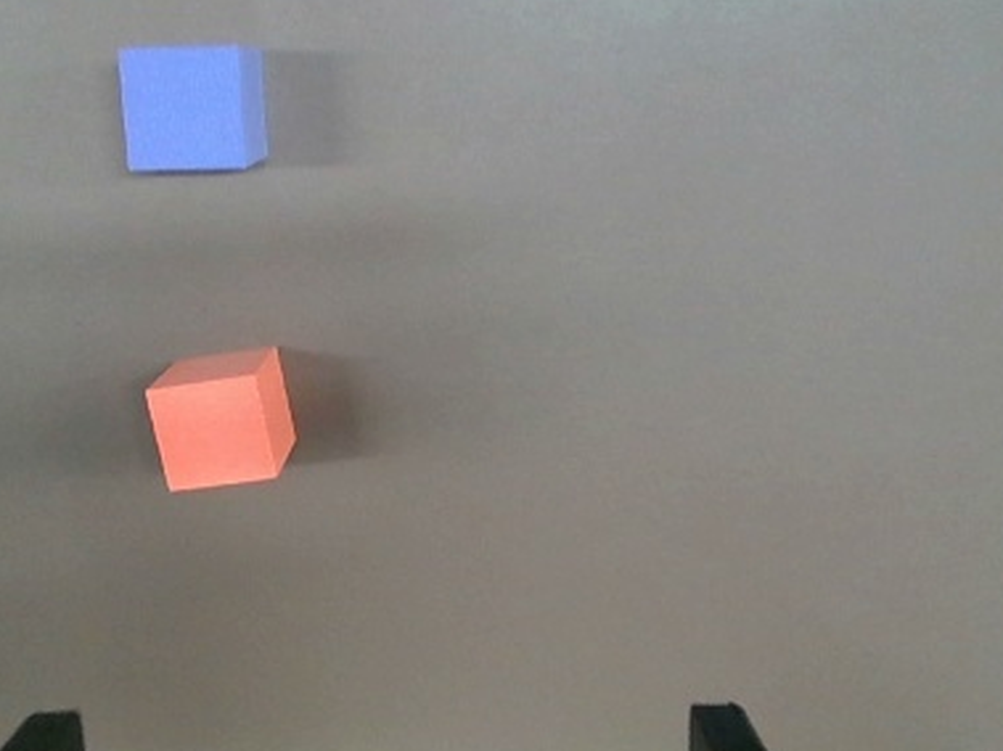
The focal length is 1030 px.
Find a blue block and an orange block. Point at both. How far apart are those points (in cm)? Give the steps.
Blue block: pixel (194, 109), depth: about 52.1 cm
Orange block: pixel (218, 405), depth: about 56.9 cm
Offset in the image plane: about 15.4 cm
Depth offset = 56.9 - 52.1 = 4.8 cm
Total distance = sqrt(offset in the image plane^2 + depth offset^2) = sqrt(15.4^2 + 4.8^2) = 16.1 cm
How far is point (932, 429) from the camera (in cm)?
62.2
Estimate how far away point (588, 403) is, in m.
0.624
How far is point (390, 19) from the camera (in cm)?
56.2
